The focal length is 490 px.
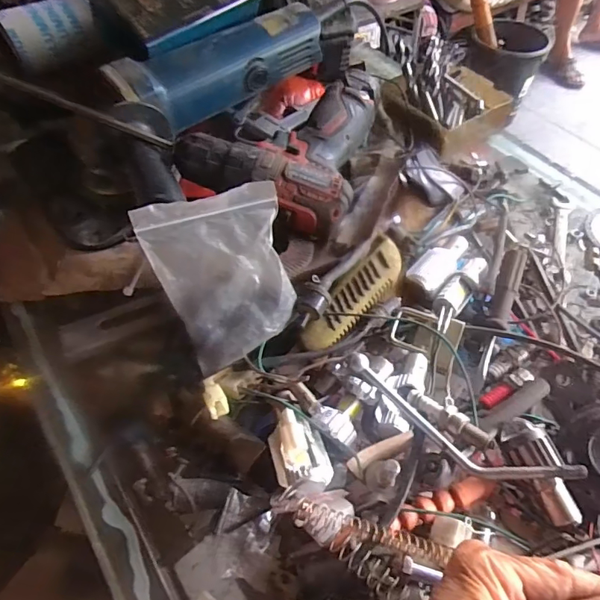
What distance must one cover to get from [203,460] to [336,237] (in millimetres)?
208

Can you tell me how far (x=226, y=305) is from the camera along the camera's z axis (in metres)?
0.342

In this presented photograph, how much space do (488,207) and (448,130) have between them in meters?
0.102

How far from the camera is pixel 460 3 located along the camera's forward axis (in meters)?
2.088

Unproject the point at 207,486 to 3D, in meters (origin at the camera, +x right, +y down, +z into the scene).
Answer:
(-0.059, 0.119, 0.310)

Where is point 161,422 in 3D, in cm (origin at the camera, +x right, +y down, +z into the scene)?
(-9.7, 8.6, 34.2)

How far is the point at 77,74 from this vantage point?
0.574m

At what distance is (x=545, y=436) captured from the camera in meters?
0.307

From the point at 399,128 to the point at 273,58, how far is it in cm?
15.1

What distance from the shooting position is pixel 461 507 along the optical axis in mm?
306

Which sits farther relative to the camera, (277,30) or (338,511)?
(277,30)

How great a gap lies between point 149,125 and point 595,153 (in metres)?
2.186

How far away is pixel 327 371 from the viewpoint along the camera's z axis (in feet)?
1.178

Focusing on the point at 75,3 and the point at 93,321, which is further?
the point at 75,3

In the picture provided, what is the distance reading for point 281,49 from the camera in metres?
0.468

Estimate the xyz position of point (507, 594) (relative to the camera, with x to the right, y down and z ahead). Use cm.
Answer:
(9.6, 13.6, 22.5)

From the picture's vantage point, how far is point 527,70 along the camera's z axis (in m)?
2.232

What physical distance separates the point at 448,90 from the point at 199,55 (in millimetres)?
272

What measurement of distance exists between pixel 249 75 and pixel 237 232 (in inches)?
7.91

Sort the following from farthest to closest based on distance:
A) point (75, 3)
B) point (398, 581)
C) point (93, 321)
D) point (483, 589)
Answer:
1. point (75, 3)
2. point (93, 321)
3. point (398, 581)
4. point (483, 589)

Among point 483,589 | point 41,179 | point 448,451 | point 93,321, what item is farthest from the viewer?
point 41,179

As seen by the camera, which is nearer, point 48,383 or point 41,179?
point 48,383

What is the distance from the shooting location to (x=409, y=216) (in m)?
0.445
